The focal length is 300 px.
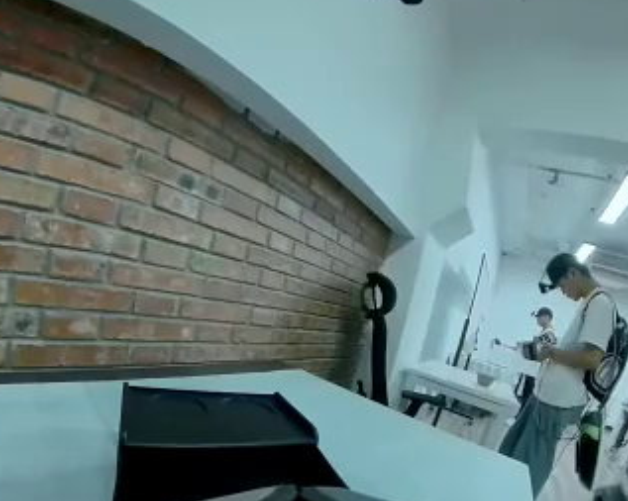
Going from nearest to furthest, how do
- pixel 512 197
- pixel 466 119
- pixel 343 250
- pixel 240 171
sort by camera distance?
pixel 240 171
pixel 343 250
pixel 466 119
pixel 512 197

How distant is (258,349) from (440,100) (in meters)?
1.61

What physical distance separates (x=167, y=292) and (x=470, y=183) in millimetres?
1433

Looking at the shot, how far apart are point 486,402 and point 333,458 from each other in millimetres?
1198

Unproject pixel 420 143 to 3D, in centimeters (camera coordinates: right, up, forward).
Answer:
(49.3, 51.4, 141.5)

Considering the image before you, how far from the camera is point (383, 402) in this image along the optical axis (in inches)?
37.47

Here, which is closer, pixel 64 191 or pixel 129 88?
pixel 64 191

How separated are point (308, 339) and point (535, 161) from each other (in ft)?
10.70

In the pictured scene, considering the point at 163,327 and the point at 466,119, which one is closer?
the point at 163,327

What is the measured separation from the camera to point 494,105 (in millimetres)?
1527

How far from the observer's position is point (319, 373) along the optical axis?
3.883 ft

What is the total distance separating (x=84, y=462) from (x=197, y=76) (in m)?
0.75

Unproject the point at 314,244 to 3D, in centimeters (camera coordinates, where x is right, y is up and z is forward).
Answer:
(0.0, 2.2, 106.9)

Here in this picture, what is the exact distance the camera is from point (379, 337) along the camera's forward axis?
1009 millimetres

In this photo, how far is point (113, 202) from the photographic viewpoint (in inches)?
21.12

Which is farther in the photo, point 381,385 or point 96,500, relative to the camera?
point 381,385

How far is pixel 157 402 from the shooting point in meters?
0.31

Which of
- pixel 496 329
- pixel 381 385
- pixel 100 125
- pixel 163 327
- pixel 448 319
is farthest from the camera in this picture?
pixel 496 329

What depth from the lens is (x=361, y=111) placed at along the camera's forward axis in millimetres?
977

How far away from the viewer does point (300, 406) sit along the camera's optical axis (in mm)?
579

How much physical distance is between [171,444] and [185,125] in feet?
2.14

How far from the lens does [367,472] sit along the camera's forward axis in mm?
366

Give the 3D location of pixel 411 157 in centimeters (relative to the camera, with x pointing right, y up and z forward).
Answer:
(42.0, 41.8, 133.6)
